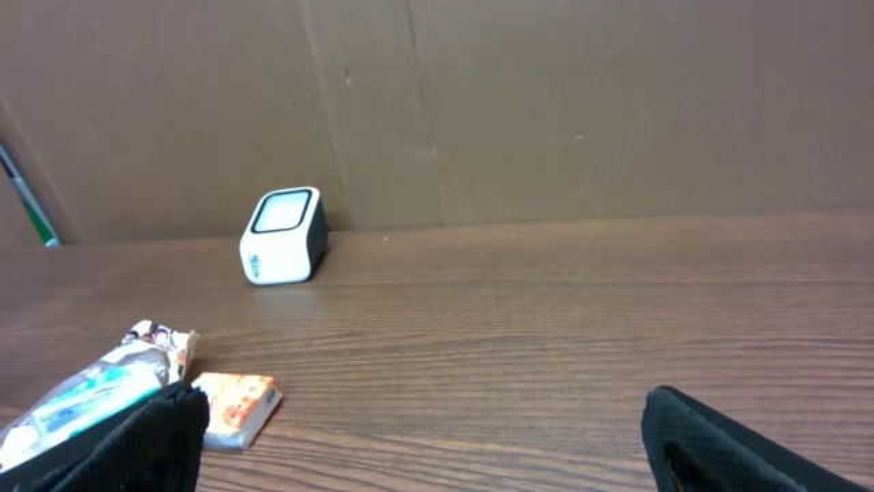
Measured at the fingertips, my distance to the packet at pixel (146, 362) is 380 mm.
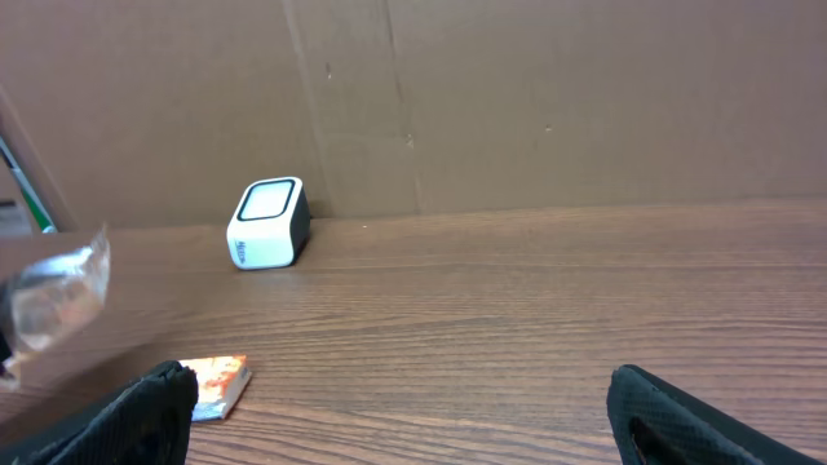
Measured at the fingertips, my distance to the packet at pixel (53, 296) is 317 mm.
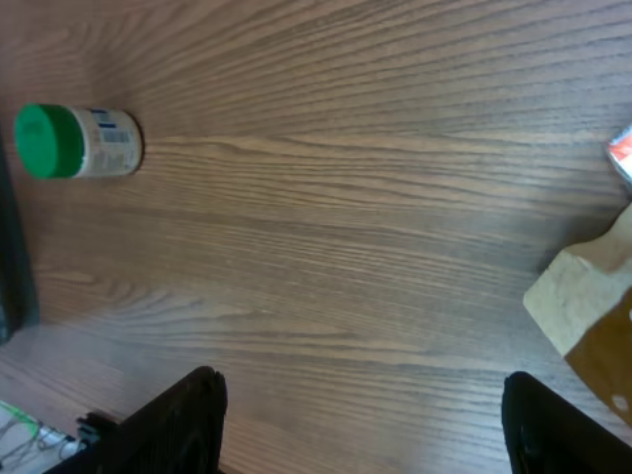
Measured at the fingertips, my distance to the green lid at pixel (48, 131) is 410 mm.
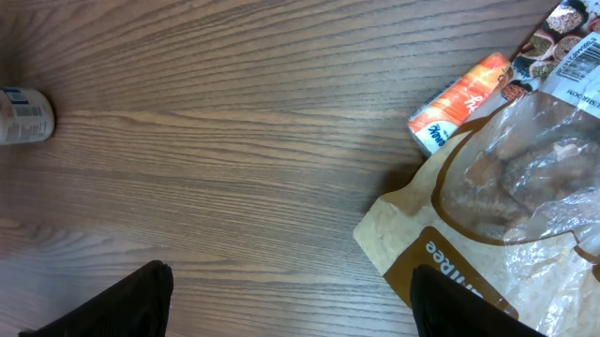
Measured at the fingertips, my distance to the orange-and-white packet at pixel (434, 122) is 176 mm.
